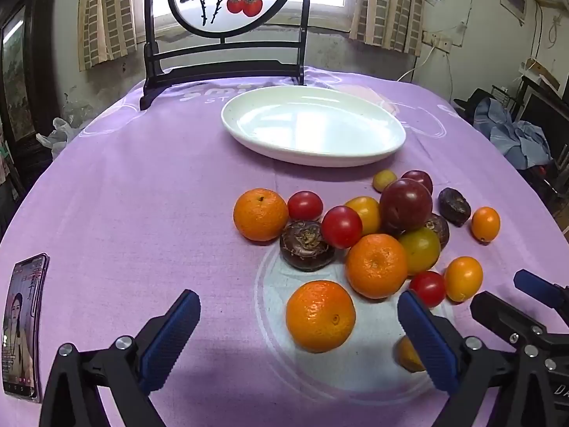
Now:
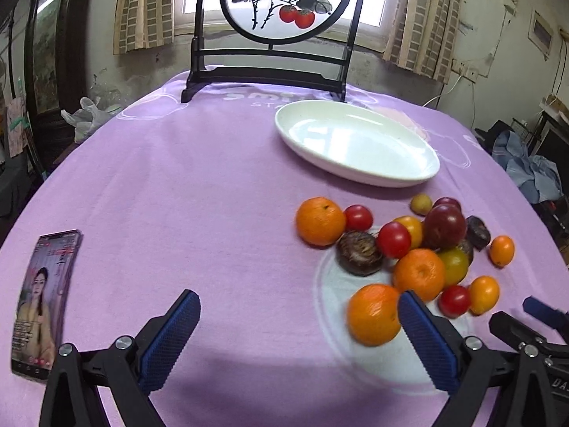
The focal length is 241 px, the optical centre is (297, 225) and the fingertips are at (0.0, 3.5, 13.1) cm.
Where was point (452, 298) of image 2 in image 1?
[422, 287]
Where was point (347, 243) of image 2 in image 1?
[287, 236]
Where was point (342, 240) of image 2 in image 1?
[284, 232]
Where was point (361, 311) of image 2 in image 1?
[296, 314]
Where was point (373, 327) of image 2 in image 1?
[313, 331]
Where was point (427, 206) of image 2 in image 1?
[390, 182]
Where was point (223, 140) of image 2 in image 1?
[173, 143]
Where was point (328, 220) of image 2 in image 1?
[263, 213]
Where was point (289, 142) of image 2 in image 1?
[234, 134]
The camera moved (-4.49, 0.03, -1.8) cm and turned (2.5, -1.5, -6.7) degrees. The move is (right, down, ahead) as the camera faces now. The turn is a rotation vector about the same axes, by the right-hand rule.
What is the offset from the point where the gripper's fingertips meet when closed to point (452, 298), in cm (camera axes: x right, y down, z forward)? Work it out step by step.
Match in image 1: (422, 287)
Lens distortion: too large to triangulate
Depth by eye ≈ 16.6 cm
Right of the camera ≈ 13.1 cm
Down from the camera ≈ 6.1 cm
Offset = (right, down, depth) − fingertips = (13.1, 6.1, 16.6) − (0.0, 3.5, 13.1) = (13.1, 2.6, 3.5) cm
Would closing now pinch that exact spot? no
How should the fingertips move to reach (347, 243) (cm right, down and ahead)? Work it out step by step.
Match in image 1: (287, 236)
Lens distortion: small
Without the rotation = (287, 236) rotated by (-2.5, 1.5, 6.7) degrees = (291, 246)
Disparity in x = 291 − 347 = -56 px
Pixels from centre = 291 − 297 = -6 px
Depth = (focal length × move right − pixels from centre × move ahead) / disparity = (241 × (-4.49) − (-6) × (-1.8)) / (-56) = (-1082.09 − 10.8) / (-56) = -1092.89 / (-56) = 19.5 cm
Right of the camera = (x − centre x) × depth / focal length = (347 − 297) × 19.5 / 241 = 4.0 cm
Down from the camera = (y − centre y) × depth / focal length = (243 − 225) × 19.5 / 241 = 1.5 cm
Offset = (right, down, depth) − fingertips = (4.0, 1.5, 19.5) − (0.0, 3.5, 13.1) = (4.0, -2.0, 6.4) cm
Would closing now pinch that exact spot? no
